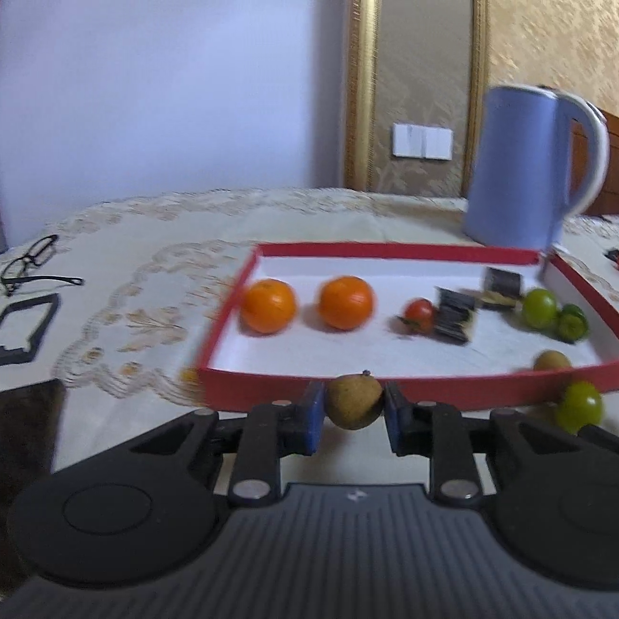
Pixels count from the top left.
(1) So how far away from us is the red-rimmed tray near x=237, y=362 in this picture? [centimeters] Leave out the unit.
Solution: 23.8
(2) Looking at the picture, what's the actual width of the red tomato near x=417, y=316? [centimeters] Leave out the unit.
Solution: 2.4
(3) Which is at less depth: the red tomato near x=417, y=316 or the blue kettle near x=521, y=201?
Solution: red tomato
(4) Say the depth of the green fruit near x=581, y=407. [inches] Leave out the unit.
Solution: 6.8
